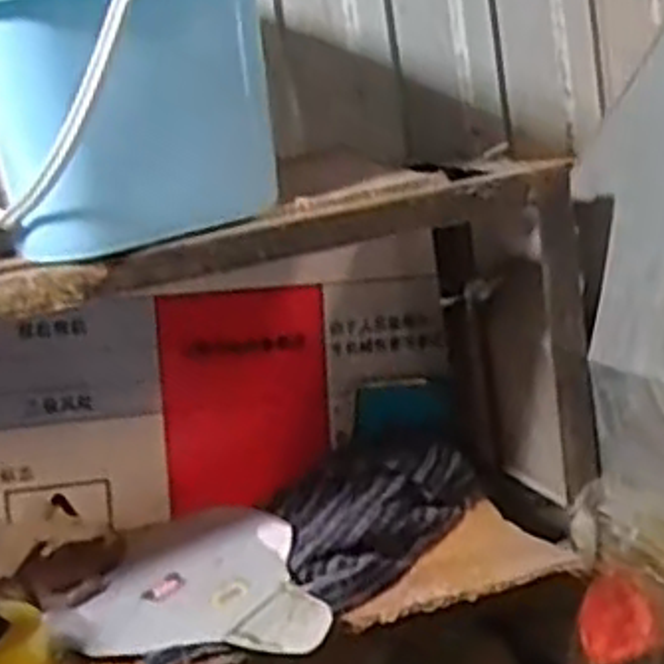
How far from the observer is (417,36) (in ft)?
3.382

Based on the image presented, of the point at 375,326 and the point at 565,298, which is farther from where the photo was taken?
the point at 375,326

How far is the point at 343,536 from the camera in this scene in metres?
0.856

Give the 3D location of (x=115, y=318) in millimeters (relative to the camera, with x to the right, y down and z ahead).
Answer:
(-192, -12, 991)

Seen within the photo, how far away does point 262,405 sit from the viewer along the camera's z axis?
102.8 cm

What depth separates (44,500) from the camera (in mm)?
971

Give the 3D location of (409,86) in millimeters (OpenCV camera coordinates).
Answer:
(72, -229, 1034)

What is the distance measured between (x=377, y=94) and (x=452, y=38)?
9.0 cm

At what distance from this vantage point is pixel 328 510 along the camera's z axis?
2.954 feet

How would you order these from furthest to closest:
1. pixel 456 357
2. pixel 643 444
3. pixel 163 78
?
pixel 456 357
pixel 643 444
pixel 163 78

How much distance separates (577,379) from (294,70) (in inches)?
15.72

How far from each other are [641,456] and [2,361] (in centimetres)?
53.0

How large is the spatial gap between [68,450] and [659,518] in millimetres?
511

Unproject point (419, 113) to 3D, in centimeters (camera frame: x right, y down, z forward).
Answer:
(8.2, -20.4, 103.9)

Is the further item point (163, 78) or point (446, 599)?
point (446, 599)

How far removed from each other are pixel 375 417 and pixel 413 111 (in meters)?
0.289

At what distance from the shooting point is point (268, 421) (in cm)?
102.6

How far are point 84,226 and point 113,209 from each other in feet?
0.071

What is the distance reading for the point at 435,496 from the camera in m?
0.927

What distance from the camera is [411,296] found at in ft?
3.450

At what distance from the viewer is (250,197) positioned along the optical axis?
0.771m

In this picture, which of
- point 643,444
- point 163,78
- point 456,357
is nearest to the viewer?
point 163,78

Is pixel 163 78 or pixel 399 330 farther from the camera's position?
pixel 399 330
